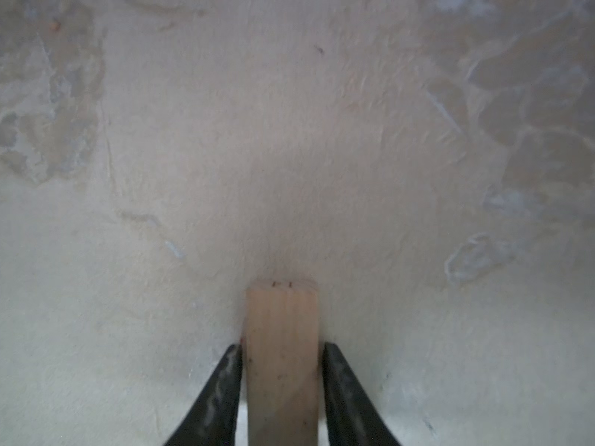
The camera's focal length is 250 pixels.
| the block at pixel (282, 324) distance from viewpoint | 85 mm |
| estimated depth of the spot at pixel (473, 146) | 95 mm |
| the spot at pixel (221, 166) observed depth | 98 mm |
